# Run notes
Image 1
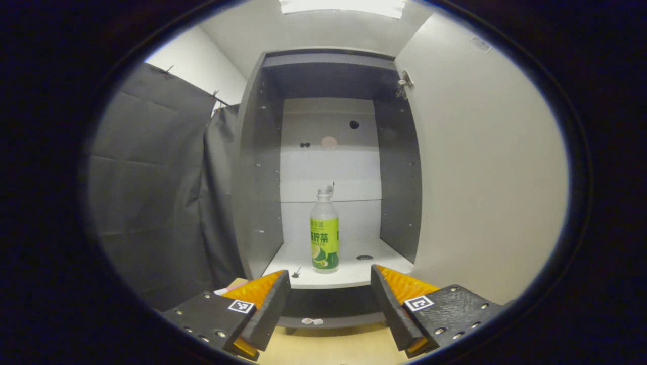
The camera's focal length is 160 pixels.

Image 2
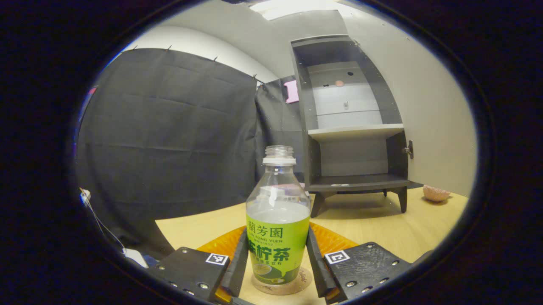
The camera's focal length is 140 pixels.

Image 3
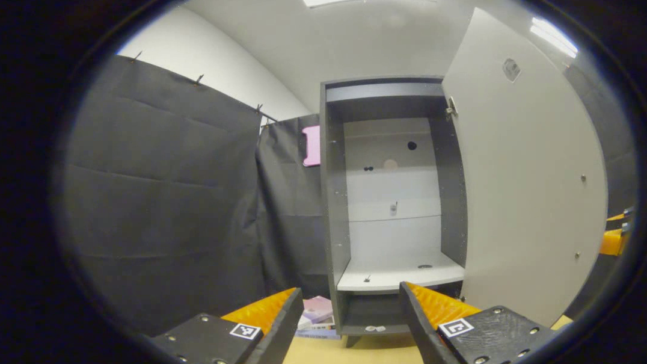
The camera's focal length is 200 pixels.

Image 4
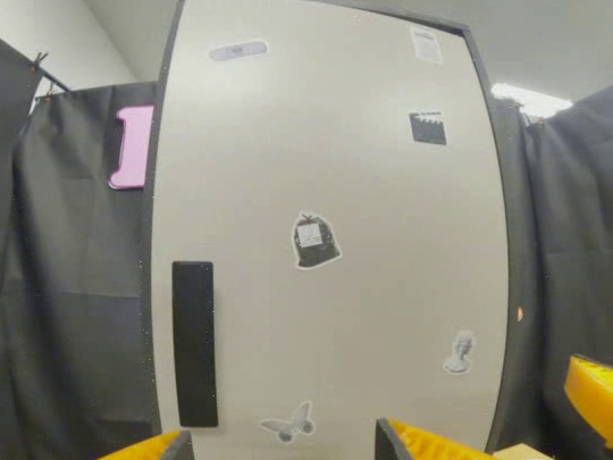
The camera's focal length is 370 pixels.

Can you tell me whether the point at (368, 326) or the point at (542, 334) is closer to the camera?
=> the point at (368, 326)
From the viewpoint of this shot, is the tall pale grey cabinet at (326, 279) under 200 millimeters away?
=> no
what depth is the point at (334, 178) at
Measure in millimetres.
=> 324 millimeters
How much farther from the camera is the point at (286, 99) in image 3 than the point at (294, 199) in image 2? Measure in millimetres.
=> 2331 millimeters
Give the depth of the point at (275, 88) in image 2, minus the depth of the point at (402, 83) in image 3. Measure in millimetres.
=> 886 millimeters
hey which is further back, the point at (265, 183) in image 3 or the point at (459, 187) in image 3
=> the point at (265, 183) in image 3
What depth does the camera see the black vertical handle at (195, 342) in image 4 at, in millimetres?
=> 267 millimeters
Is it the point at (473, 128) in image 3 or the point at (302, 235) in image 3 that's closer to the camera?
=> the point at (473, 128) in image 3
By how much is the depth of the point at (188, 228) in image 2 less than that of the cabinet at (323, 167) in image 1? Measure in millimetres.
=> 257 millimeters
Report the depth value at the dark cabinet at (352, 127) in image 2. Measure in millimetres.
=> 384 millimeters
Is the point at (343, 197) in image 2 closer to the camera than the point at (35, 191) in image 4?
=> yes
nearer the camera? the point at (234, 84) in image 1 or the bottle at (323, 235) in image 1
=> the bottle at (323, 235) in image 1
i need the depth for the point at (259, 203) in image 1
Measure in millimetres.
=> 375 millimeters
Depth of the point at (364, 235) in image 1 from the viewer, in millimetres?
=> 588 millimeters
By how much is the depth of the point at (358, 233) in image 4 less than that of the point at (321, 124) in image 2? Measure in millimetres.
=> 402 millimeters
